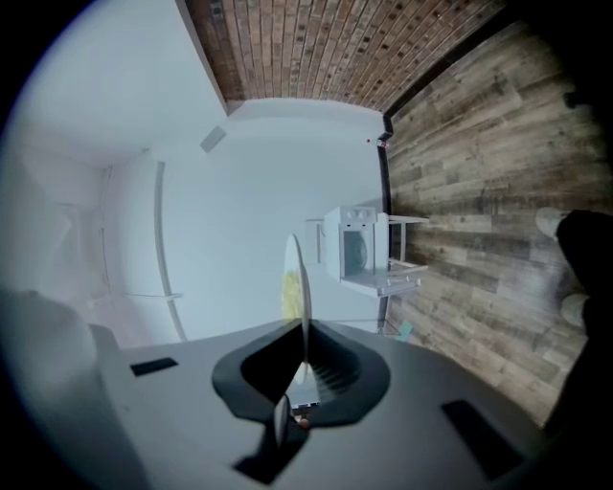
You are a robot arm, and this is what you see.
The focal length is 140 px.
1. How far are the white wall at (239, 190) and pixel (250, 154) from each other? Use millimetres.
311
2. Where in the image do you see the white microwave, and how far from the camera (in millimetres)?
(356, 248), 993 mm
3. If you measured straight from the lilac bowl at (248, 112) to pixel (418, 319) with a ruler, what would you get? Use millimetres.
No lilac bowl in view
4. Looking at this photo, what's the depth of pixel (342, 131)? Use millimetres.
1041
